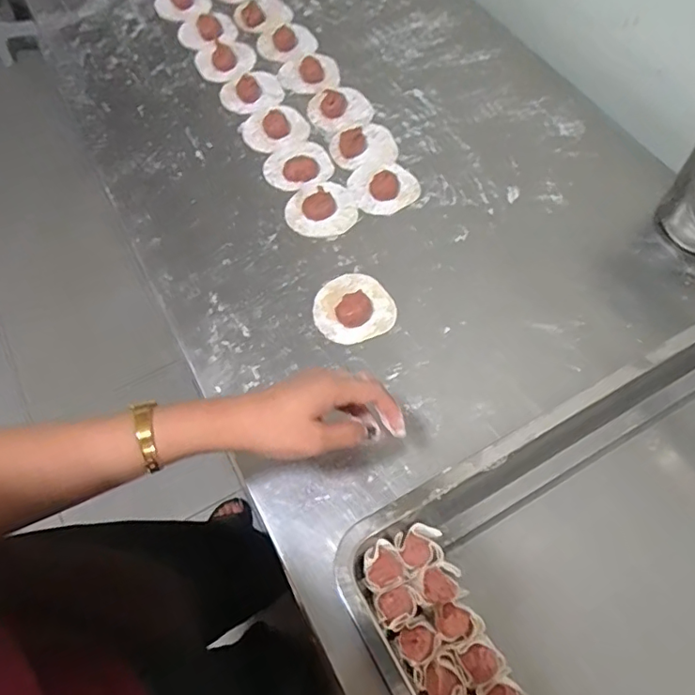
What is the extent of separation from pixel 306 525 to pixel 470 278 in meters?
0.30

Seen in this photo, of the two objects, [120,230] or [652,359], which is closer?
[652,359]

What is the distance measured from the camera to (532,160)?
663 mm

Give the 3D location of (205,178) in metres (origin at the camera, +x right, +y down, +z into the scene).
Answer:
(-0.175, -0.208, 0.674)

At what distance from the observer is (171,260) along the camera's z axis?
61.5cm

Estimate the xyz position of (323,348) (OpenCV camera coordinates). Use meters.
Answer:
(-0.024, 0.001, 0.558)

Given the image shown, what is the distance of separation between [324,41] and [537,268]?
0.45 metres

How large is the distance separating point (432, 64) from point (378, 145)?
176mm

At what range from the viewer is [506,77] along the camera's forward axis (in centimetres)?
72.6

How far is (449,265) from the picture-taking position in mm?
598

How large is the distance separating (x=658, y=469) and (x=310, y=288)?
38.2 cm

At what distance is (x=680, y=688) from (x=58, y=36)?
104.8 centimetres

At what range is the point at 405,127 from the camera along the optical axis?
695 mm

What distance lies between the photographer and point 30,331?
71.58 inches

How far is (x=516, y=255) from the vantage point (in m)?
0.60

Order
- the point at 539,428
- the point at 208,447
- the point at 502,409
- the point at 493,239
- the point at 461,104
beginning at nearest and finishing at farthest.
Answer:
the point at 208,447, the point at 539,428, the point at 502,409, the point at 493,239, the point at 461,104

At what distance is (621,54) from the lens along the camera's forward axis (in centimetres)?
68.5

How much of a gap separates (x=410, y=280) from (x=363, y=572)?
0.30 metres

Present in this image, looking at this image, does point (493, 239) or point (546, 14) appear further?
point (546, 14)

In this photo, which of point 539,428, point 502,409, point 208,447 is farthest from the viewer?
point 502,409

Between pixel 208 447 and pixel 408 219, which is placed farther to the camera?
pixel 408 219

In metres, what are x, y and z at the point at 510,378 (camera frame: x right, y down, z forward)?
(0.160, 0.031, 0.537)

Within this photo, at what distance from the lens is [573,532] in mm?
482
